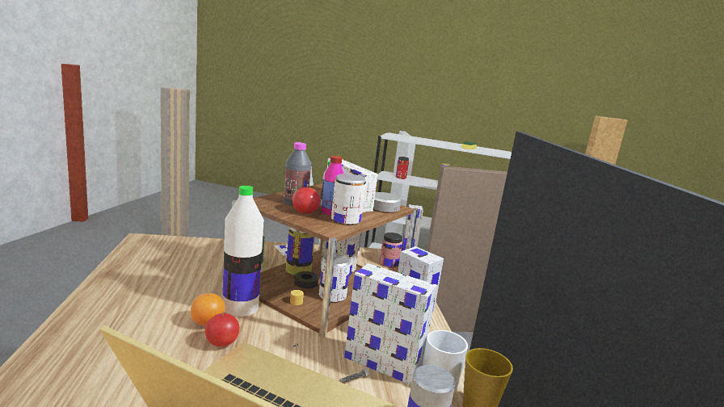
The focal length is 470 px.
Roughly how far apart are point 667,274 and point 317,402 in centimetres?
71.8

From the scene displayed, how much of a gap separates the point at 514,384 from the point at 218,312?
0.962 metres

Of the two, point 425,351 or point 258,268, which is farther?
point 258,268

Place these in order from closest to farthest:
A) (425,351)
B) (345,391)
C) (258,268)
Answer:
1. (345,391)
2. (425,351)
3. (258,268)

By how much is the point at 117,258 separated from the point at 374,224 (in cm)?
76.2

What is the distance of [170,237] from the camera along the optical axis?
1.521 m

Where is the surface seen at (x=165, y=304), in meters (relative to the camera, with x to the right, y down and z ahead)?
(-0.478, 0.246, 1.136)

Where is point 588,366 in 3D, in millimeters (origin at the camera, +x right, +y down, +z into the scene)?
(546, 392, 1125)

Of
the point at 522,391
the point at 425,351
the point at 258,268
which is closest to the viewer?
the point at 425,351

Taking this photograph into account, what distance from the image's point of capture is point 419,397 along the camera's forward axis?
2.608 ft

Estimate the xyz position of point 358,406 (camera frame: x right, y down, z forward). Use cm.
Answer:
(-0.7, 37.5, 86.1)

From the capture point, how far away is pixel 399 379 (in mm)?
965

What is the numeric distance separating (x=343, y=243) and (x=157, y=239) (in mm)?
620

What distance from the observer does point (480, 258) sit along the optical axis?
2668 mm

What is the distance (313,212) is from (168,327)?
1.384 ft

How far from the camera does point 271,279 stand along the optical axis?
130.0cm

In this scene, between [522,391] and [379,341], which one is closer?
[379,341]

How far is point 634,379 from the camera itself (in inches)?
38.48

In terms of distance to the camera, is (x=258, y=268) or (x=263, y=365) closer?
(x=263, y=365)

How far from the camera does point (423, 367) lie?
0.837 metres

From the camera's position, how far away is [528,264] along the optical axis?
1438mm

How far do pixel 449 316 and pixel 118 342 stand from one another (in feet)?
7.603

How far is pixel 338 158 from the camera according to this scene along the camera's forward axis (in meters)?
1.145
